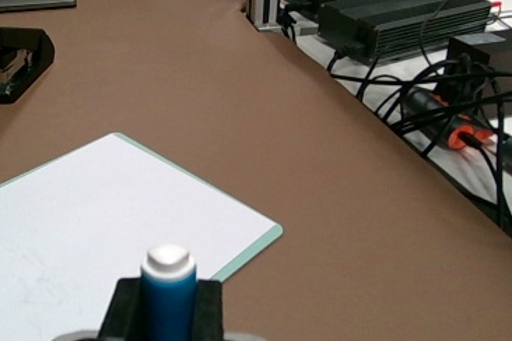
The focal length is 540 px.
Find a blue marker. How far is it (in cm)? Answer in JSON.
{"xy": [168, 269], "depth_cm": 14.3}
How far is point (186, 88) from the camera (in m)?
0.667
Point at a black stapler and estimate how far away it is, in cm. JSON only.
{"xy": [25, 52], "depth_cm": 66.7}
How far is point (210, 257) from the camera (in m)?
0.411
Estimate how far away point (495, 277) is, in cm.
39.8
